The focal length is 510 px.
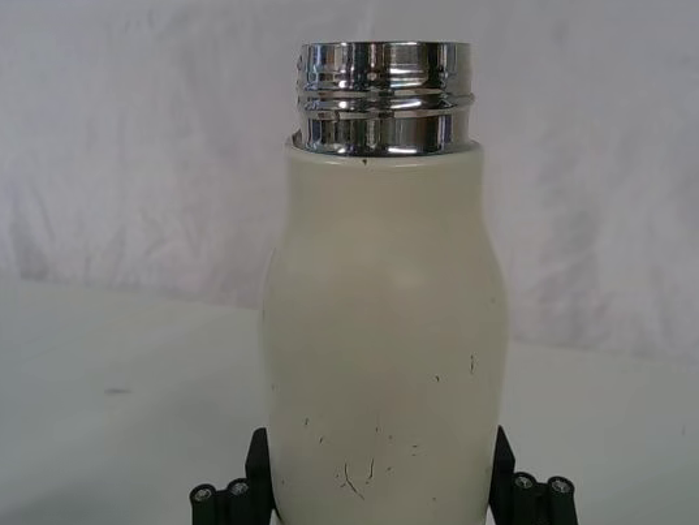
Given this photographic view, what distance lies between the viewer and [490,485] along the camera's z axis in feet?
0.488

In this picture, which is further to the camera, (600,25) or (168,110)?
(168,110)

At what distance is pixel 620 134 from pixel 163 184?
46.1 centimetres

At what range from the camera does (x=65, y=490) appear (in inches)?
11.31

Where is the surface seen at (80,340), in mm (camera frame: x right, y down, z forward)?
(-238, 69, 453)

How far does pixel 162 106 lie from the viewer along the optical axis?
54.3 cm

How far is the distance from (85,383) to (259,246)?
230mm

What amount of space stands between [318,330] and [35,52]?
23.91 inches

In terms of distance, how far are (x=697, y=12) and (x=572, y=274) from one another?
234 millimetres

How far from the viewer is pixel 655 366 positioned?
41.7 centimetres

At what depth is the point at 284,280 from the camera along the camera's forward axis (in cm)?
12.6

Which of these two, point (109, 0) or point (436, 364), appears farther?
point (109, 0)

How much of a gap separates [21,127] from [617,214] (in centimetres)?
64.8

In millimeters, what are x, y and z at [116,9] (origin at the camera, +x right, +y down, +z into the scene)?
(-236, -256, 527)

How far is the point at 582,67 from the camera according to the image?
1.424 ft

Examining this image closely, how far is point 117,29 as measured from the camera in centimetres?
53.2

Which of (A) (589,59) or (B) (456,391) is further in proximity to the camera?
(A) (589,59)

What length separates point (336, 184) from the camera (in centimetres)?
11.3

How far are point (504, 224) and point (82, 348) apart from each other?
0.397 metres

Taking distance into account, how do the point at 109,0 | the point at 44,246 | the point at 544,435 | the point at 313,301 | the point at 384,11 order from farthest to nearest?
the point at 44,246, the point at 109,0, the point at 384,11, the point at 544,435, the point at 313,301

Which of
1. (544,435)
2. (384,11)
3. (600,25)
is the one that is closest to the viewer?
(544,435)

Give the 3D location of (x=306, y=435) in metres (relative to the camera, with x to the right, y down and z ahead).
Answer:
(-0.011, 0.045, 0.131)

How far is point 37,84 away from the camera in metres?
0.577
